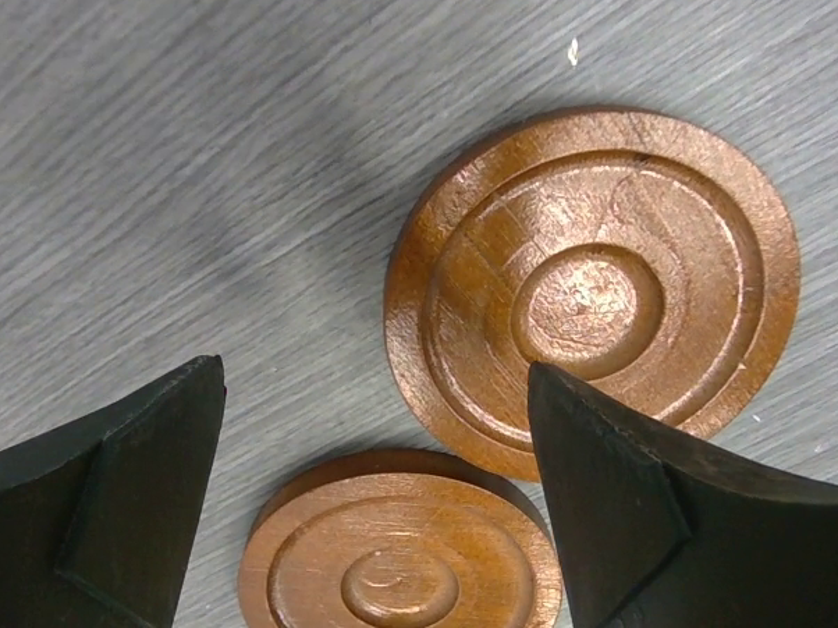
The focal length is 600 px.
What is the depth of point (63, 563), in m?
0.08
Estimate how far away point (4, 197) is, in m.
0.16
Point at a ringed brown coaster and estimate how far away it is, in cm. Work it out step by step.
Pixel: (595, 255)
Edges: (386, 337), (794, 234)
Apparent size = √((794 - 386)² + (337 - 234)²) = 421 px
True size ≈ 10.7 cm
Distance = focal length · true size / apparent size = 600 · 10.7 / 421 = 15.2 cm
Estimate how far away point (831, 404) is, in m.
0.18
